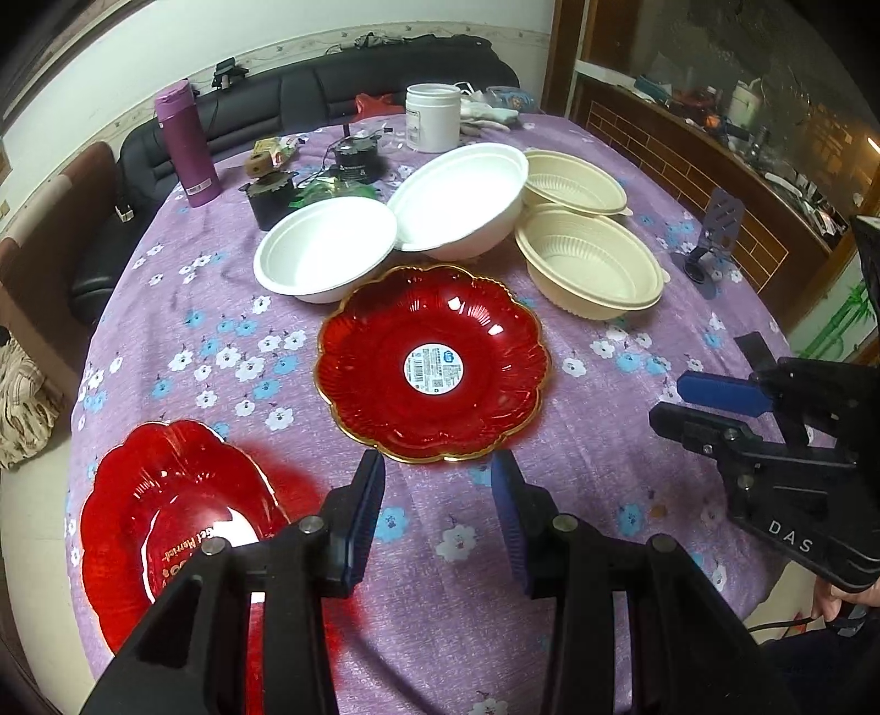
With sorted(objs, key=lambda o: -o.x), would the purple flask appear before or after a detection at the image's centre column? after
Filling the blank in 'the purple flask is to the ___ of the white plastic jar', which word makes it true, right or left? left
